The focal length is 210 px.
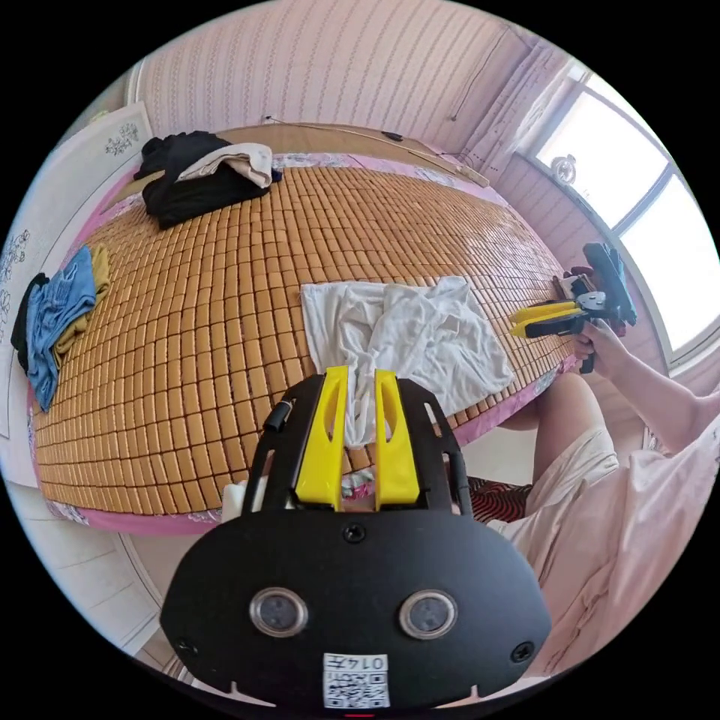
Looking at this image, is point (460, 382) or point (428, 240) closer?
point (460, 382)

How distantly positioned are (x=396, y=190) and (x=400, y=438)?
2.465 feet

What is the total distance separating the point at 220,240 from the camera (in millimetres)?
309

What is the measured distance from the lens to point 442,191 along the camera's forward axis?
2.107 ft

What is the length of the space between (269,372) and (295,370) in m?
0.04

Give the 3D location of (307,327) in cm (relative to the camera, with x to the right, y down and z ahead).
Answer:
(-7.8, -5.7, 28.6)

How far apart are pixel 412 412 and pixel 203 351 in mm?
289

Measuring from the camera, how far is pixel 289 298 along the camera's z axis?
0.985ft

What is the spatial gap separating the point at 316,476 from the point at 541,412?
2.157ft

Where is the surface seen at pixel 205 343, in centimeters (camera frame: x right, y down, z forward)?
(-21.9, -3.4, 24.7)

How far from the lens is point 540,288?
0.57 meters

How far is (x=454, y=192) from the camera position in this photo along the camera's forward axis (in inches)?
26.81

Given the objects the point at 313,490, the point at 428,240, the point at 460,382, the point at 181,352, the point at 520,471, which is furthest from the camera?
the point at 520,471

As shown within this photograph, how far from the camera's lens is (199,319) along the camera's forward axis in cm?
25.2

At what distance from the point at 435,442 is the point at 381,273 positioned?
354 millimetres

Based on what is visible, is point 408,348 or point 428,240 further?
point 428,240

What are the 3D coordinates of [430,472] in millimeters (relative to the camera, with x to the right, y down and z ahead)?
(23, 36, 66)

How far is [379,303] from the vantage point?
1.080ft

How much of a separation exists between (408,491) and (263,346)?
264 mm

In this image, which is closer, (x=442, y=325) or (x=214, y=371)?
(x=214, y=371)

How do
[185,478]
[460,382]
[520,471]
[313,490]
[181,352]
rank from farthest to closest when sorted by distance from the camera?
[520,471]
[460,382]
[181,352]
[185,478]
[313,490]

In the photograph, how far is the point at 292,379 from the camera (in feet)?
0.86

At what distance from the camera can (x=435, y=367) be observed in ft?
1.06
